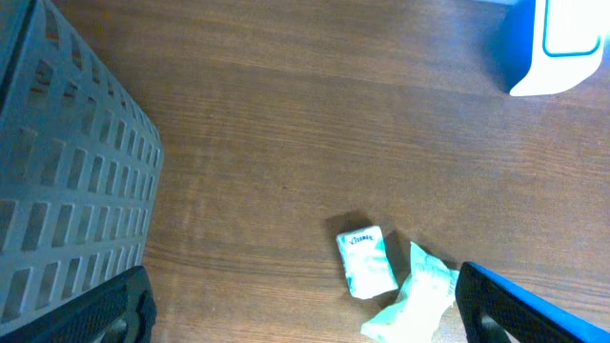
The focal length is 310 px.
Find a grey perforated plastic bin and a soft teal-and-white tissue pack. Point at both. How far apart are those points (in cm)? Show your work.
Grey perforated plastic bin: at (81, 148), depth ≈ 21.3 cm
Soft teal-and-white tissue pack: at (369, 275), depth ≈ 35.1 cm
Difference in the image plane ≈ 26.4 cm
Depth difference = 35.1 - 21.3 = 13.8 cm
Straight-line distance = √(difference in the image plane² + depth difference²) = √(26.4² + 13.8²) = 29.8 cm
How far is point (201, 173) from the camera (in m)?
0.398
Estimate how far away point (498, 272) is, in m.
0.389
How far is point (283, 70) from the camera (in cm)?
42.7
